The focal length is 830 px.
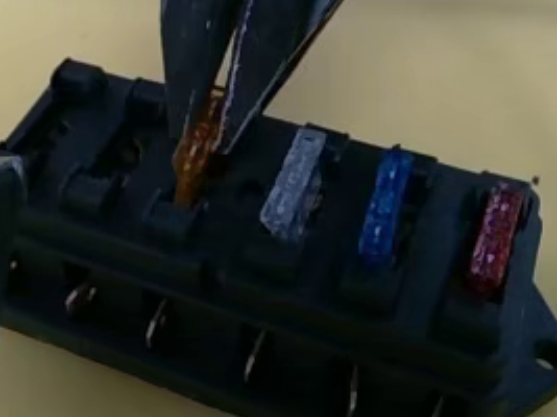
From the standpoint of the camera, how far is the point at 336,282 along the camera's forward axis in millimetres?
129

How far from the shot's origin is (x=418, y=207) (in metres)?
0.137

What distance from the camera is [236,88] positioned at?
0.396 ft

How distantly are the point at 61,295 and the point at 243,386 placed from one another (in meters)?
0.037

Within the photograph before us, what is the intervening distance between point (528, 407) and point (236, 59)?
3.03 inches

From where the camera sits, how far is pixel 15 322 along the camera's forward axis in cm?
15.3

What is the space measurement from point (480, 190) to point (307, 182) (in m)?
0.029

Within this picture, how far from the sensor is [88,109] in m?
0.151

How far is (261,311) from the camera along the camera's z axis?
0.133 metres

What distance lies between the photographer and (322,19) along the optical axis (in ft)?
0.381

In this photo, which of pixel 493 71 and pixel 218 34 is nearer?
pixel 218 34

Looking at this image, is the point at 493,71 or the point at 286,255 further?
the point at 493,71

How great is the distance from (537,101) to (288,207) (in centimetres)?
9.1

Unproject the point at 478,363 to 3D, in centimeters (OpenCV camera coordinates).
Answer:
(2.9, 2.2, 12.3)

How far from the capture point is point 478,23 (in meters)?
0.212

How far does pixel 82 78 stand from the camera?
15.1cm

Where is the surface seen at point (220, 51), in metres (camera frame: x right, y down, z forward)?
(-0.009, -0.024, 0.123)

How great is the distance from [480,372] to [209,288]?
0.142 feet

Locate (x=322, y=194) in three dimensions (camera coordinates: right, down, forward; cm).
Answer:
(0.7, -0.3, 13.8)
